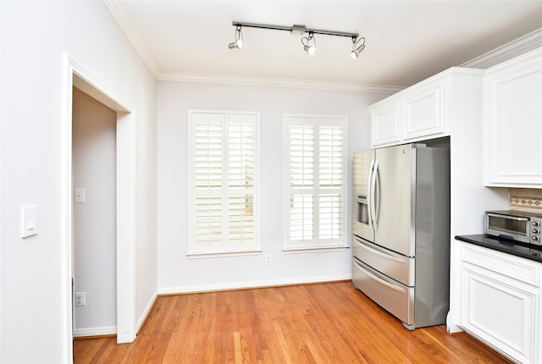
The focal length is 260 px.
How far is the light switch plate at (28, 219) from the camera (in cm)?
101.9
